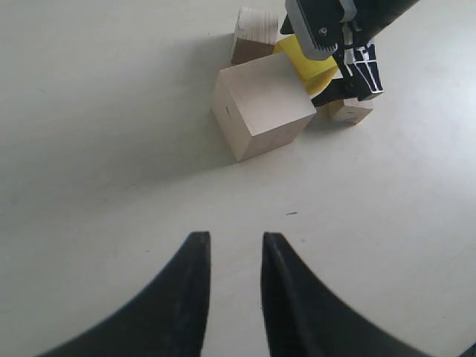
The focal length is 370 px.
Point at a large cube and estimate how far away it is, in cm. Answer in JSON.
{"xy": [262, 104], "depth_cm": 37.4}
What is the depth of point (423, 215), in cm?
44.9
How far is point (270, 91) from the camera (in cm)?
38.1
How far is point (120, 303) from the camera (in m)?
0.36
